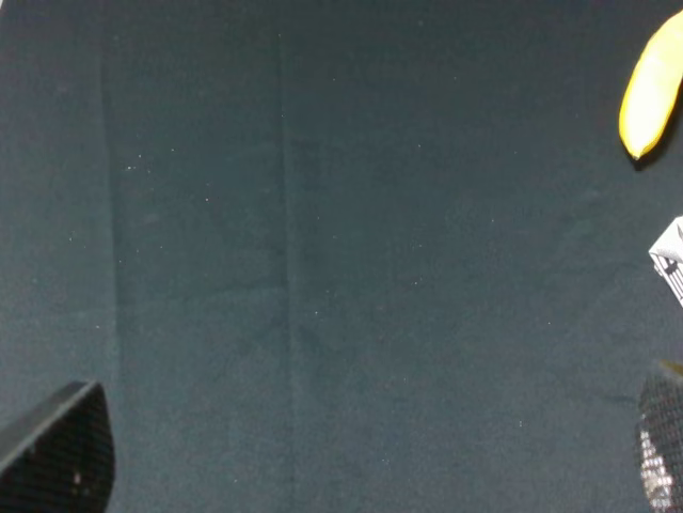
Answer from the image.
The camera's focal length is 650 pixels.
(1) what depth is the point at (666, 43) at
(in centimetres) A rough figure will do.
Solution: About 45 cm.
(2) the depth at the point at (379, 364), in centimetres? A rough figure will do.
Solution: Estimated at 36 cm.
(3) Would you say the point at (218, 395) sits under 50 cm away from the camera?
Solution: yes
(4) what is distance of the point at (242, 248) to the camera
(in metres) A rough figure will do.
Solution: 0.40 m from the camera.
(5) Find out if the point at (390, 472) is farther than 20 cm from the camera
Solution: yes
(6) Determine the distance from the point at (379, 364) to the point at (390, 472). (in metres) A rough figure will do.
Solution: Roughly 0.06 m.
